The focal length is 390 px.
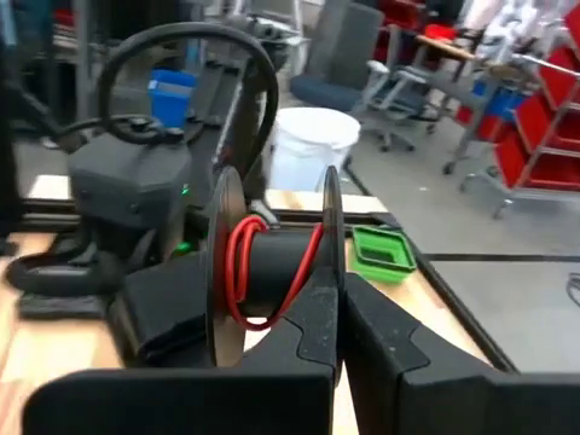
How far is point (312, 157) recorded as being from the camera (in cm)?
189.1

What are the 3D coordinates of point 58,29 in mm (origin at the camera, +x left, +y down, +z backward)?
(1324, -1076, -2266)

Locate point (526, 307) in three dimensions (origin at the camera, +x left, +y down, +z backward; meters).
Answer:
(-1.309, 0.499, -2.109)

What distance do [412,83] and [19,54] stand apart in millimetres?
3049

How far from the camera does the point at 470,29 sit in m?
3.757

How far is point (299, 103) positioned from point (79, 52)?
1434 millimetres

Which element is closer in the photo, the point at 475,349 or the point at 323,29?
the point at 475,349

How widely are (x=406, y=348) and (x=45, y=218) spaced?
2.369 feet

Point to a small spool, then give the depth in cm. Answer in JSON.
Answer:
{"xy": [277, 266], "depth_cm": 12.3}

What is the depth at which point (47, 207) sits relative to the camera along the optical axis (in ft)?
2.187

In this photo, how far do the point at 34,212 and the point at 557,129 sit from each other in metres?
3.207

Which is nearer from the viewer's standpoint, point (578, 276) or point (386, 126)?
point (578, 276)

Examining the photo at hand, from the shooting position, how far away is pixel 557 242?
2.859 meters

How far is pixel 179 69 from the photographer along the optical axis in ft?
9.315

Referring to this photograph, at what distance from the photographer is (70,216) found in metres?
0.664

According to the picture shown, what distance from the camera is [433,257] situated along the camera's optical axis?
2320 millimetres

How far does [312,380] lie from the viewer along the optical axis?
0.115ft

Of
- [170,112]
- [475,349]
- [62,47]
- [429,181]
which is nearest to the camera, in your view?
[475,349]
